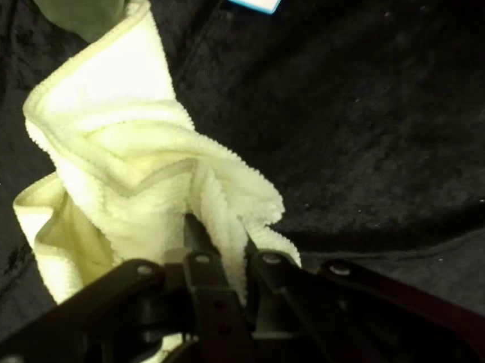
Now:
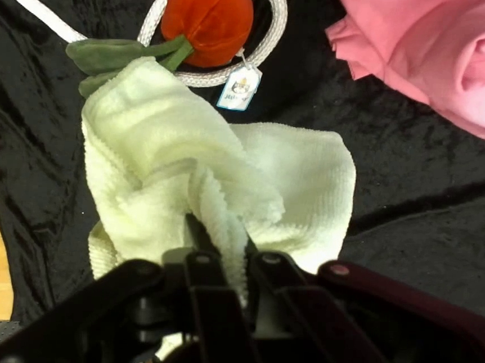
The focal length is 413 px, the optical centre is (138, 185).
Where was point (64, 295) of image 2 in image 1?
out of view
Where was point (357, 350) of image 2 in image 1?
on the gripper
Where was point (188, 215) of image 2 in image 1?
moved
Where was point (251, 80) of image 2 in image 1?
out of view
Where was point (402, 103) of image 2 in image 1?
out of view
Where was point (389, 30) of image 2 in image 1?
out of view
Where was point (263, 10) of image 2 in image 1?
out of view
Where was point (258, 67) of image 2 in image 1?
out of view
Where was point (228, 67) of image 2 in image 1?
out of view
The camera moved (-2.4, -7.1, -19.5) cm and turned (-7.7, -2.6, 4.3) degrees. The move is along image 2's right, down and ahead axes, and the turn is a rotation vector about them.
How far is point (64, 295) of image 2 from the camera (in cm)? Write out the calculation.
In image 1: out of view, so can't triangulate
Estimated depth ≈ 57.2 cm
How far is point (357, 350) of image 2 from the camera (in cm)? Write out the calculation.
In image 1: it moves with the camera, so can't triangulate
Estimated depth ≈ 8.1 cm
